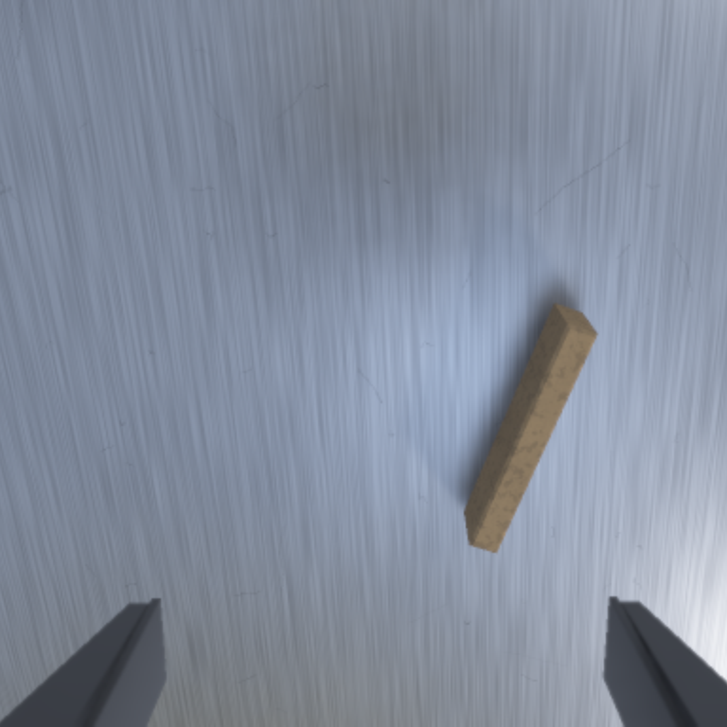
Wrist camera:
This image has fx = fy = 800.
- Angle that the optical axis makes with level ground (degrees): 69 degrees
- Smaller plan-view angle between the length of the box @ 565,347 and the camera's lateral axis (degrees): 72 degrees
